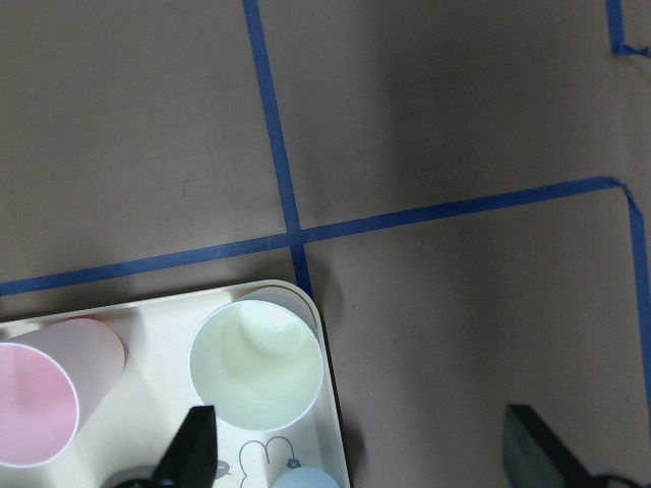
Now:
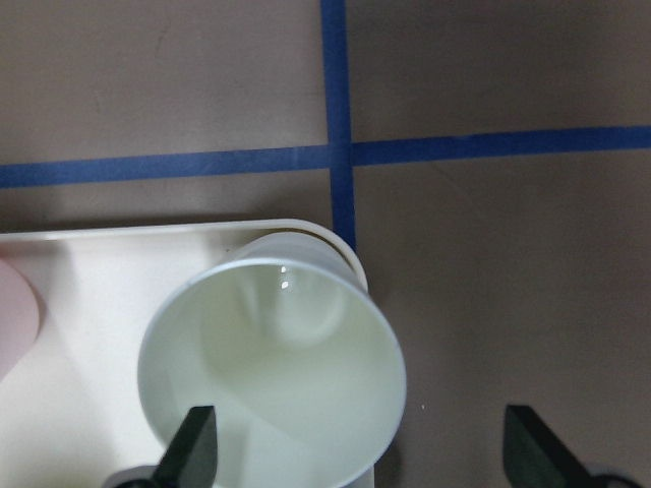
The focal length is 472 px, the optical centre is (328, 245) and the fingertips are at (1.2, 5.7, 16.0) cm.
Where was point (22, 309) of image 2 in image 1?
[114, 352]
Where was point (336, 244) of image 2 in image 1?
[297, 292]
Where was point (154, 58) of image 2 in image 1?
[182, 197]
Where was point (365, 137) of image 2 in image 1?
[308, 225]
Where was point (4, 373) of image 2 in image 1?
[104, 395]
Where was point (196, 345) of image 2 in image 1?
[217, 358]
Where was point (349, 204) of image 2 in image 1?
[304, 267]
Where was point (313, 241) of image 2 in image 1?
[283, 291]
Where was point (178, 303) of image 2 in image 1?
[204, 332]
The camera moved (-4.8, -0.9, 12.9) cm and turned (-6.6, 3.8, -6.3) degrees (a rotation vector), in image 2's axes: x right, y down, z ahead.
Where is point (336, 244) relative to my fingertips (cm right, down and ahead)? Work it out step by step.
Same point in image 1: (297, 292)
Lens distortion: small
With the camera's turn undone = (297, 292) rotated by (6.6, -3.8, 6.3) degrees = (264, 232)
Parallax in x = 264 - 336 = -72 px
Pixels from centre = 264 - 328 = -64 px
Depth = (focal length * move right - pixels from centre * move ahead) / parallax = (472 * (-4.8) - (-64) * 12.9) / (-72) = (-2265.6 - (-825.6)) / (-72) = -1440 / (-72) = 20.0 cm
Right of the camera = (x - centre x) * depth / focal length = (336 - 328) * 20.0 / 472 = 0.3 cm
Down from the camera = (y - centre y) * depth / focal length = (244 - 245) * 20.0 / 472 = 0.0 cm
From the fingertips = (right, down, depth) - fingertips = (0.3, 0.0, 20.0) - (1.2, 5.7, 16.0) = (-0.9, -5.7, 4.0) cm
Would closing now pinch that exact spot? no
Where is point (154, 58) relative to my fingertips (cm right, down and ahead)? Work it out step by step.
Same point in image 1: (182, 197)
Lens distortion: small
With the camera's turn undone = (182, 197) rotated by (6.6, -3.8, 6.3) degrees = (153, 121)
Parallax in y = 121 - 58 = 63 px
Pixels from centre = 121 - 245 = -124 px
Depth = (focal length * move down - pixels from centre * move ahead) / parallax = (472 * (-0.9) - (-124) * 12.9) / 63 = (-424.8 - (-1599.6)) / 63 = 1174.8 / 63 = 18.6 cm
Right of the camera = (x - centre x) * depth / focal length = (154 - 328) * 18.6 / 472 = -6.9 cm
Down from the camera = (y - centre y) * depth / focal length = (58 - 245) * 18.6 / 472 = -7.4 cm
From the fingertips = (right, down, depth) - fingertips = (-6.9, -7.4, 18.6) - (1.2, 5.7, 16.0) = (-8.1, -13.1, 2.6) cm
Would closing now pinch that exact spot? no
